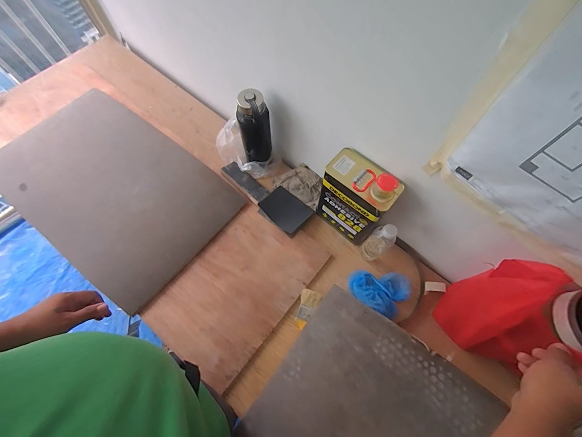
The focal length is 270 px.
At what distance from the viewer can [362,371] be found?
0.60 meters

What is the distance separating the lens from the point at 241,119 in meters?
0.70

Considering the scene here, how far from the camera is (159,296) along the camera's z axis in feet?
2.34

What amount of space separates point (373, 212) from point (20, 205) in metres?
0.96

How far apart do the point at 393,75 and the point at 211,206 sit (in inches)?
24.69

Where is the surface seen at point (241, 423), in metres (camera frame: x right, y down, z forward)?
(-0.113, 0.471, 0.614)

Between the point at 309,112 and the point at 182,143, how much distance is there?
45.4 cm

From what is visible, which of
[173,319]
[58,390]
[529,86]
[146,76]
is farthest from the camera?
[146,76]

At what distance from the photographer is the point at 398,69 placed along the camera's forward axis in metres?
0.71

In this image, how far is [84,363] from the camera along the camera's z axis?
272 millimetres

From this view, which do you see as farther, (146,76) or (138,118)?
(146,76)

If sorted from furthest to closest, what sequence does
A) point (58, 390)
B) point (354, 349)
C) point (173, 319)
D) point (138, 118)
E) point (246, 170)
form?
1. point (138, 118)
2. point (246, 170)
3. point (173, 319)
4. point (354, 349)
5. point (58, 390)

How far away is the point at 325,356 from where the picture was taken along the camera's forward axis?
638 mm

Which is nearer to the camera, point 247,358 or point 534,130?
point 534,130

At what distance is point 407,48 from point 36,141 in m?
1.15

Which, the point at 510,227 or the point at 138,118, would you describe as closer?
the point at 510,227

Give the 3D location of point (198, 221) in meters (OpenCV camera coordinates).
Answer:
(-0.271, 0.008, 0.783)

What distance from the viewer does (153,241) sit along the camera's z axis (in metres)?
0.74

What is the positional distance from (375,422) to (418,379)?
0.422ft

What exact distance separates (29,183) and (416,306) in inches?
45.90

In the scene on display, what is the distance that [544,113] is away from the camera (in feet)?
1.01

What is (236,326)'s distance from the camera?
691 mm

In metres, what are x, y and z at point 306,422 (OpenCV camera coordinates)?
(0.033, 0.448, 0.587)
